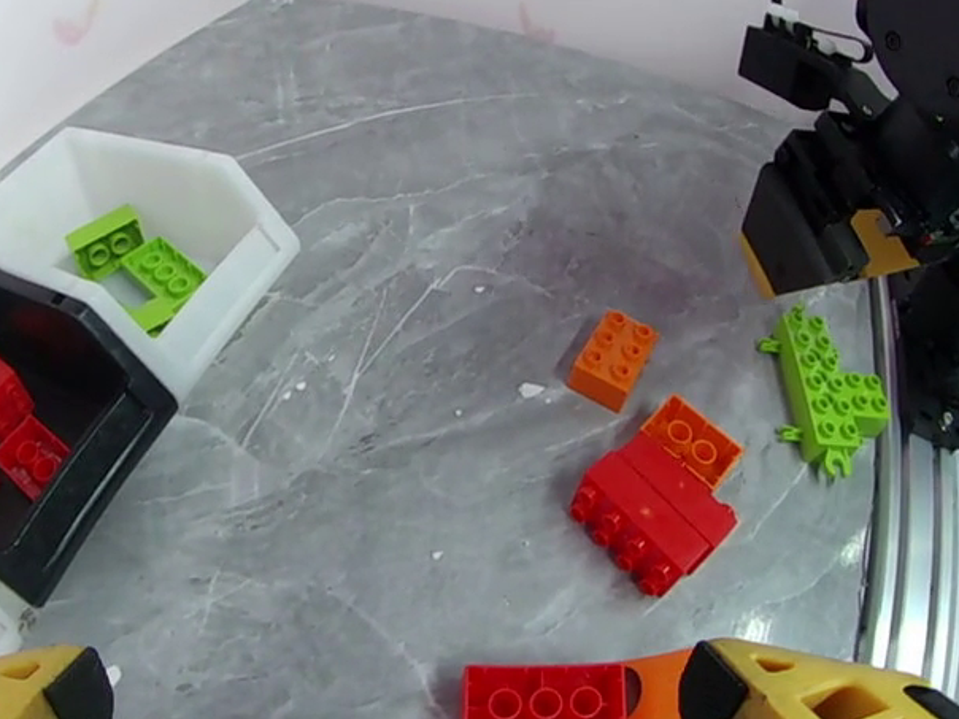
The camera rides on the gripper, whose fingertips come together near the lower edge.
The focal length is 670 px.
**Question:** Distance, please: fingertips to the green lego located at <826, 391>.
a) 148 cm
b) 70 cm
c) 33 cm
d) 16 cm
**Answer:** c

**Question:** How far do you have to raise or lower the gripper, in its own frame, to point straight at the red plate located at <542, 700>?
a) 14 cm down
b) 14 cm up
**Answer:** a

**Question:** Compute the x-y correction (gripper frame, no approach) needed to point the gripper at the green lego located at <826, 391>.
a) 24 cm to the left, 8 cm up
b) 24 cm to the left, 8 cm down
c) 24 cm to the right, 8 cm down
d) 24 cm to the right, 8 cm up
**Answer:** c

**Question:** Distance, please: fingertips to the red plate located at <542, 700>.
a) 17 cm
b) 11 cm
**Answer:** a

